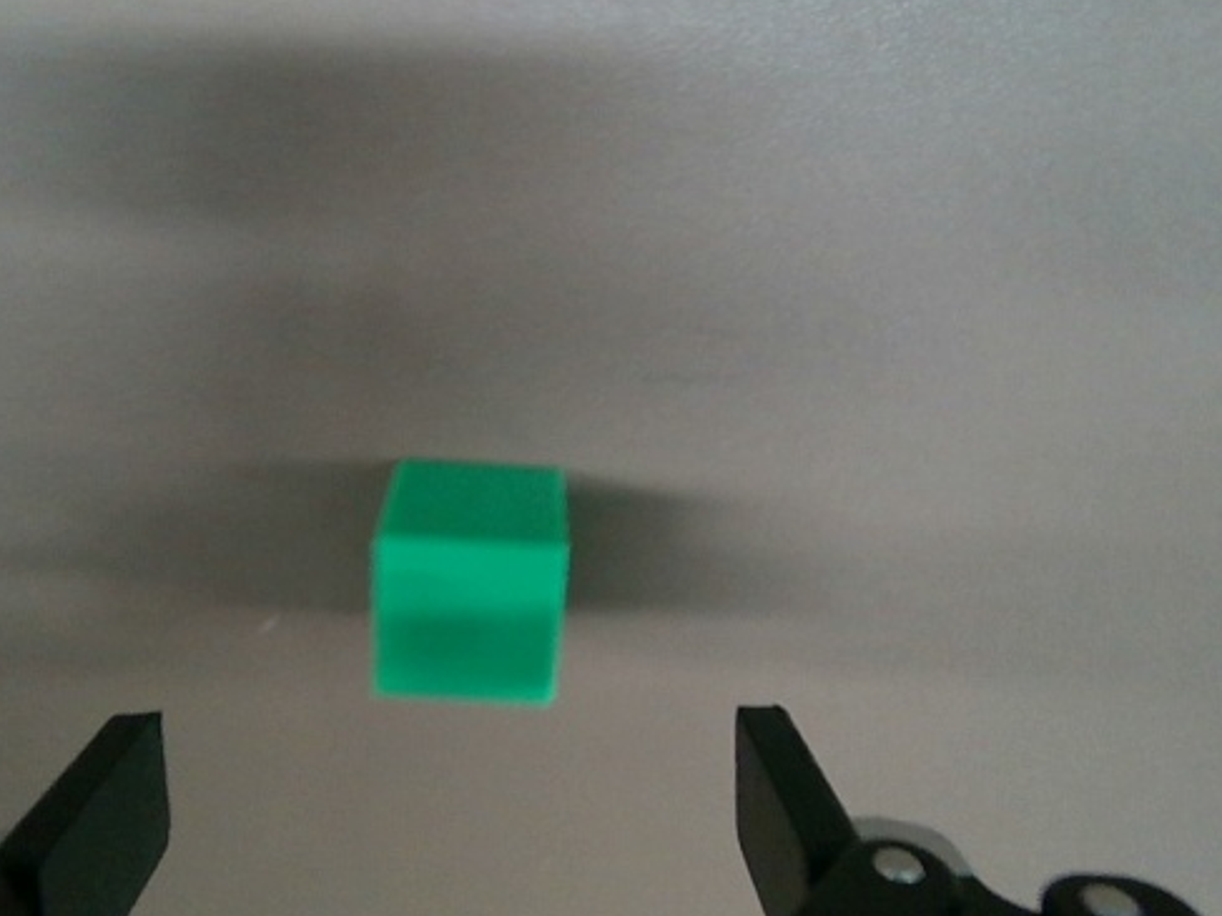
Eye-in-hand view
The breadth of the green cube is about 3.7 cm.
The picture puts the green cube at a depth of 18.5 cm.
